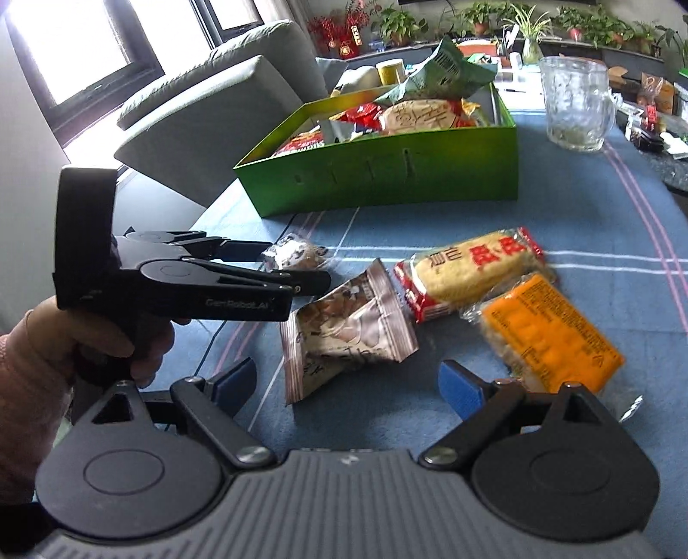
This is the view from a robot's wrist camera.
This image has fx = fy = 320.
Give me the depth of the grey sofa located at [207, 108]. 0.545m
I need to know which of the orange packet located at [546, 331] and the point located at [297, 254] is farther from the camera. the point located at [297, 254]
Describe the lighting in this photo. Bright daylight comes through the windows at the upper left, which look washed out.
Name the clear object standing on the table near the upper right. It is a clear glass jug with a handle.
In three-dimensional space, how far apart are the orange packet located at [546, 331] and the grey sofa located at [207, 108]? 0.691m
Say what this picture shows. A hand holds a black gripper over a blue-covered table with several wrapped snacks and an open green box of packets, with a grey sofa and plants in the background.
